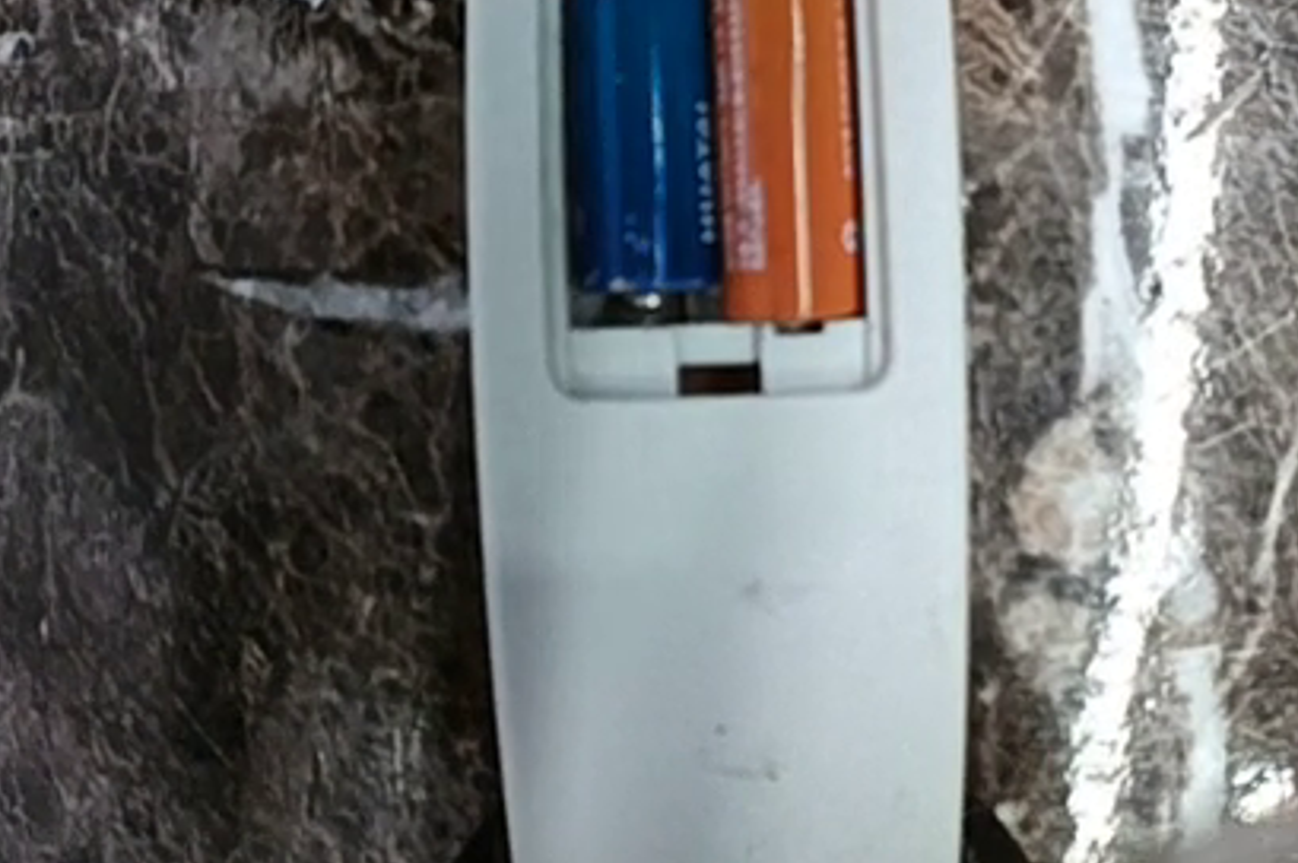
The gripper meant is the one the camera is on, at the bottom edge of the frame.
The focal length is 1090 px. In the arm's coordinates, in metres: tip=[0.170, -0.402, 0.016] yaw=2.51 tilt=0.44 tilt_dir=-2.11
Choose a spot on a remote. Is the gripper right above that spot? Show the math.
Remote: pixel (718, 588)
Going straight down, the gripper lands at: (741, 850)
Gap right in the image ≈ -0.001 m
Gap up in the image ≈ 0.032 m
Image right, in the arm's axes = (cos(yaw), sin(yaw)) = (cos(2.51), sin(2.51)) = (-0.807, 0.590)
Image up, in the arm's axes = (-sin(yaw), cos(yaw)) = (-0.590, -0.807)
Move = gap right × image right + gap up × image up = -0.001 × (-0.807, 0.590) + 0.032 × (-0.590, -0.807) = (-0.018, -0.026) m
New position = tip + move = (0.170, -0.402) + (-0.018, -0.026) = (0.152, -0.428) m
Length of the move = √((-0.018)² + (-0.026)²) = 0.032 m
Lined up (within 0.02 m)? 0.032 ≥ 0.02, so no
